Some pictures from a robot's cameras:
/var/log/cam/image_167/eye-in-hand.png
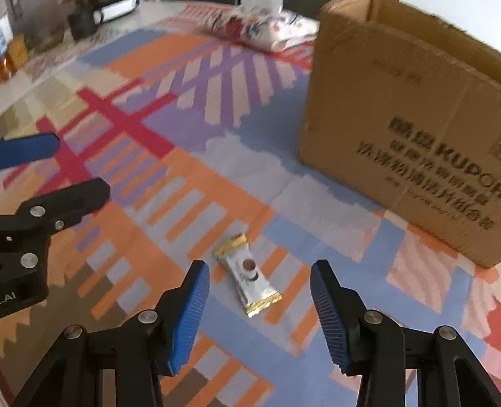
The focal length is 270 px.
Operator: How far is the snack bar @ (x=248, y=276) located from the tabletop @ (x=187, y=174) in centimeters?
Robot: 11.6
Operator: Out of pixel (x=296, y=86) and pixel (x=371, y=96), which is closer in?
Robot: pixel (x=371, y=96)
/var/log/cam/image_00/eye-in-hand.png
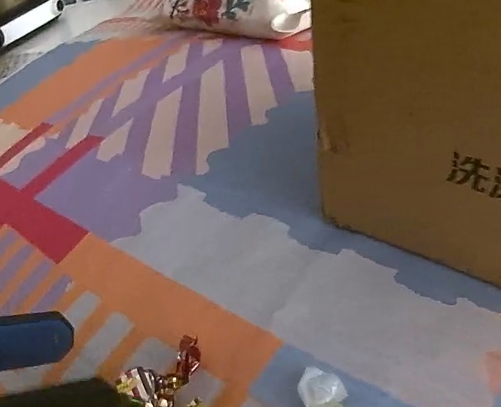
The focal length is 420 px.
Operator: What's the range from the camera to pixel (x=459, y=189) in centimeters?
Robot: 13.1
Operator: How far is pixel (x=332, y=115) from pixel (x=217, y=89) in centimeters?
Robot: 18.9
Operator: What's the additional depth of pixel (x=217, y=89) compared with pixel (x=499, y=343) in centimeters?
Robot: 18.8
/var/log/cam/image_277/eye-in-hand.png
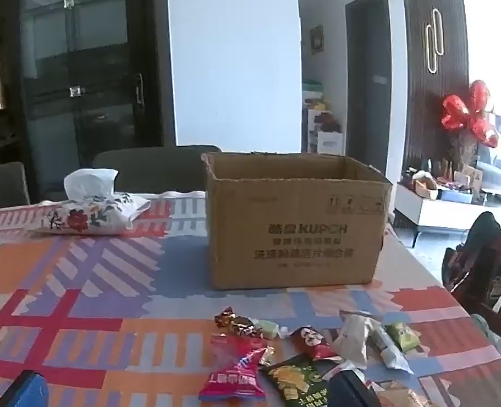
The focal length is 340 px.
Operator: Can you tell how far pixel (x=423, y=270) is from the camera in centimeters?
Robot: 50.9
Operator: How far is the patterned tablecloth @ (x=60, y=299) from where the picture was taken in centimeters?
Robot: 38.7
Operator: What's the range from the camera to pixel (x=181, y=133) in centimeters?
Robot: 155.2
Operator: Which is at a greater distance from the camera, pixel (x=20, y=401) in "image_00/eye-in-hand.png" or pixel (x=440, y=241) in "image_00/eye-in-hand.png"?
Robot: pixel (x=440, y=241) in "image_00/eye-in-hand.png"
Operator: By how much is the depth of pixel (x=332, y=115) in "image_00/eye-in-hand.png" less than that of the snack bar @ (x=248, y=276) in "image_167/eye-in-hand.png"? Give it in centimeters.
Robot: 3.2
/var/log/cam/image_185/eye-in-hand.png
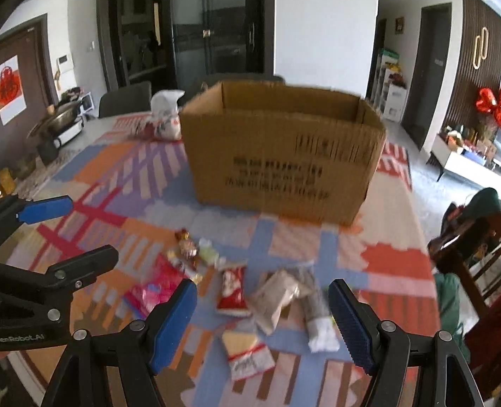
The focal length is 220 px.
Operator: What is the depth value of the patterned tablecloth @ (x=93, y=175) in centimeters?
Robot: 43.1
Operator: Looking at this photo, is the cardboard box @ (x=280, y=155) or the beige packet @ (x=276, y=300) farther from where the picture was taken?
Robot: cardboard box
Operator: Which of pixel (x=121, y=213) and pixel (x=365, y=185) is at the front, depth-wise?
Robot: pixel (x=365, y=185)
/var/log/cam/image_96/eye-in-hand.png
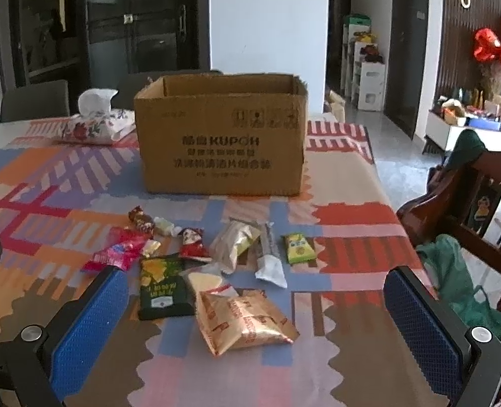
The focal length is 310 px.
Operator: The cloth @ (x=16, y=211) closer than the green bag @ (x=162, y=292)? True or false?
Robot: false
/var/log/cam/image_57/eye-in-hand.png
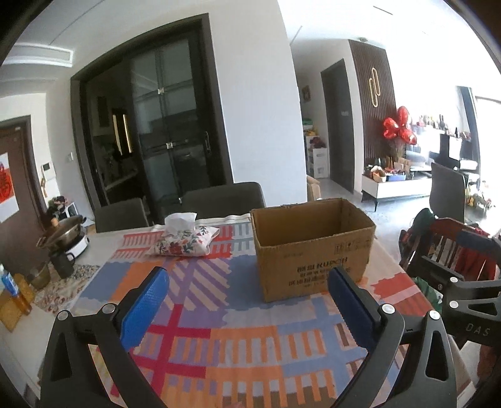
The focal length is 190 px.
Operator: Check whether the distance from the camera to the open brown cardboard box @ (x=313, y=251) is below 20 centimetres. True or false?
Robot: false
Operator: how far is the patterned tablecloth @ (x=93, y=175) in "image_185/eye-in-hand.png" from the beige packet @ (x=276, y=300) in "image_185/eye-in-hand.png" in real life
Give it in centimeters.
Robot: 50.2
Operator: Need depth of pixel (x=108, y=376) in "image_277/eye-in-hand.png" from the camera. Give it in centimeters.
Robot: 27.1
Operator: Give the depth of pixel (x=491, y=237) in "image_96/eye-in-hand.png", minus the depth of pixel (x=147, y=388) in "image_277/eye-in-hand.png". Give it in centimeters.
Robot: 113.4
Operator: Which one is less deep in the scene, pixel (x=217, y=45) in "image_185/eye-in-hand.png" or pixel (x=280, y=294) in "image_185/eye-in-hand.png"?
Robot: pixel (x=280, y=294) in "image_185/eye-in-hand.png"
